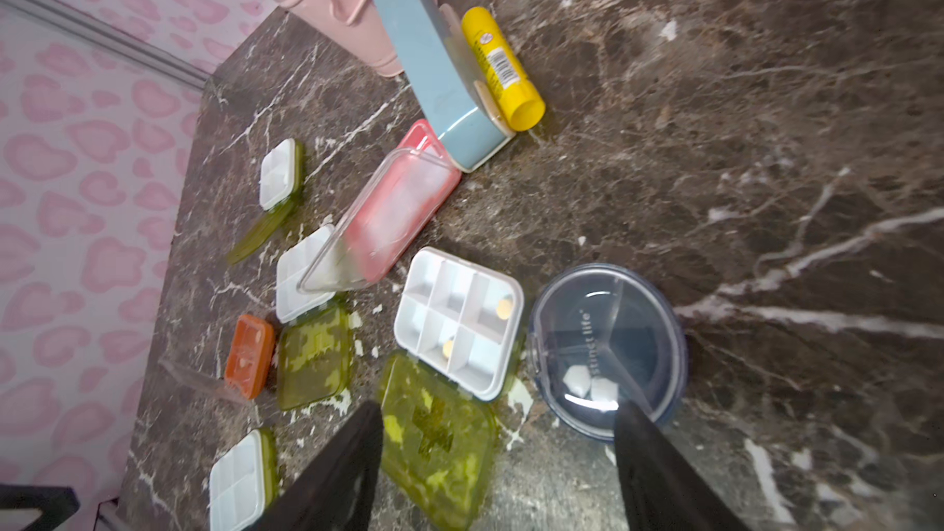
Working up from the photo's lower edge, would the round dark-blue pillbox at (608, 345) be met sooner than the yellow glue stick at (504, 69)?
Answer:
yes
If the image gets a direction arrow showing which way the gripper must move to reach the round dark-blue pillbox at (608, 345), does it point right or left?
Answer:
right
